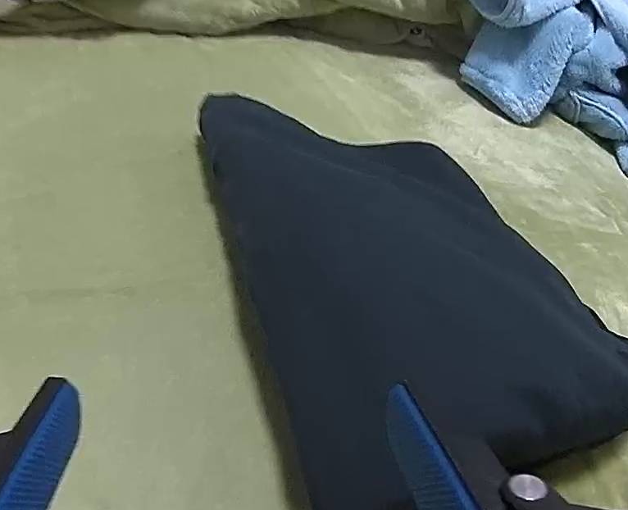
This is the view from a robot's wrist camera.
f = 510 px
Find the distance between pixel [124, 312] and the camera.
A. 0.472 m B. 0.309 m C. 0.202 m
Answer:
B
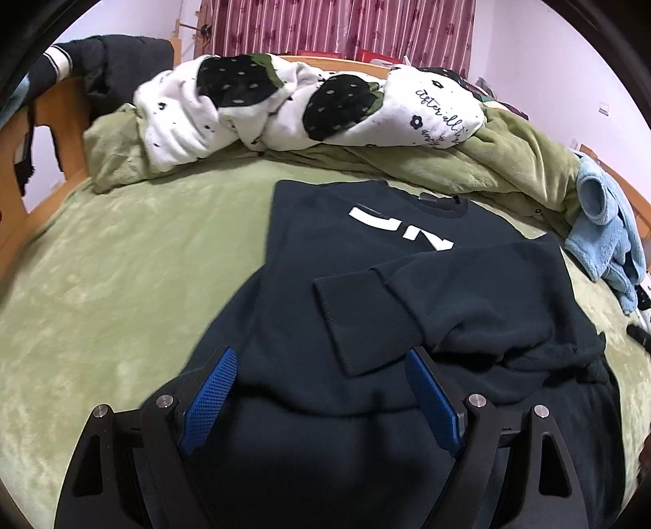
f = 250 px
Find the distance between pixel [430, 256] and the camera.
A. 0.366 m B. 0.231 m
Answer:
B
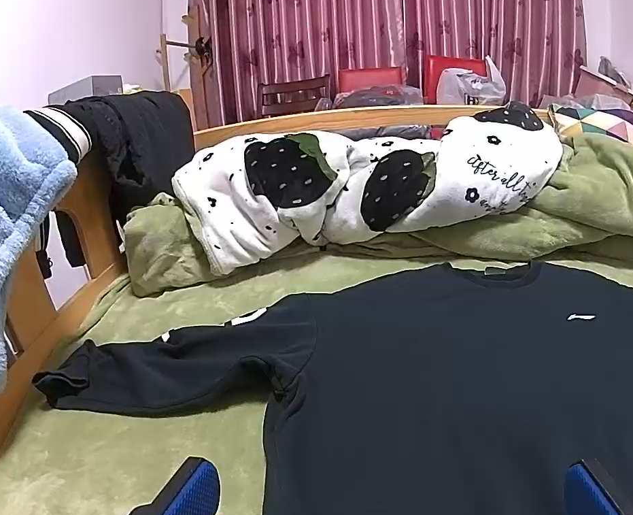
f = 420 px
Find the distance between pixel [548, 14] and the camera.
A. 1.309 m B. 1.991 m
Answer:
B
